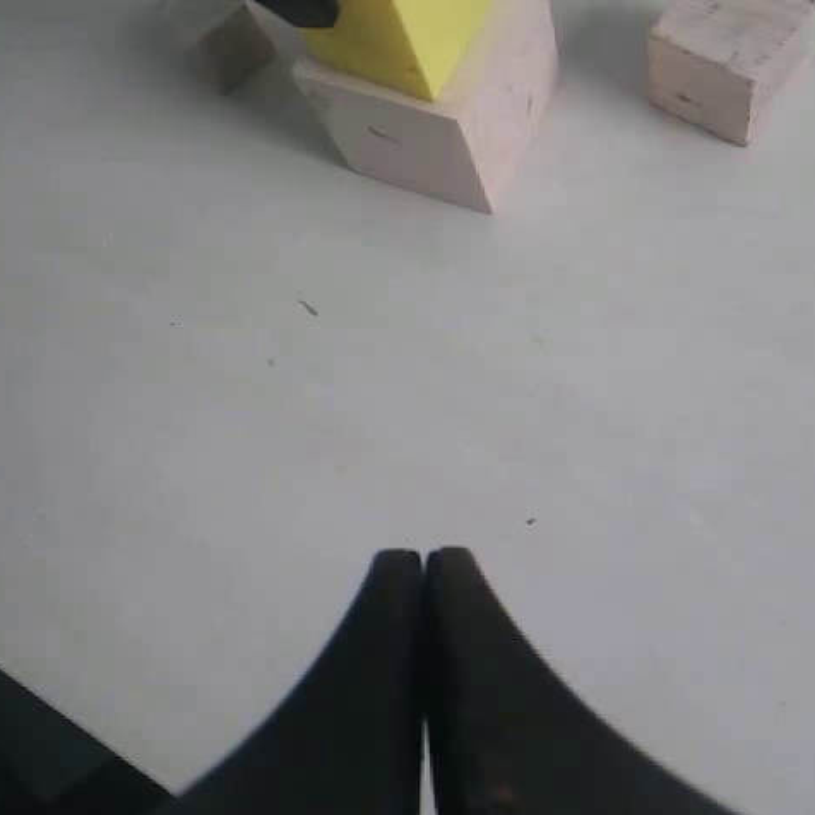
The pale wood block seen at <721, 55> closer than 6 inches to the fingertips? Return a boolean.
False
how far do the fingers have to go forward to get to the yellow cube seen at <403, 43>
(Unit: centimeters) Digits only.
22.9
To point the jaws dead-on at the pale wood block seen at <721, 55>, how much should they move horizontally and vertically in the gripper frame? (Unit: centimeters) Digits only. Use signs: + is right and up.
(12.3, 7.6)
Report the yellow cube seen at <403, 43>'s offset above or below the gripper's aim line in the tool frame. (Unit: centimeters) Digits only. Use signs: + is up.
8.0
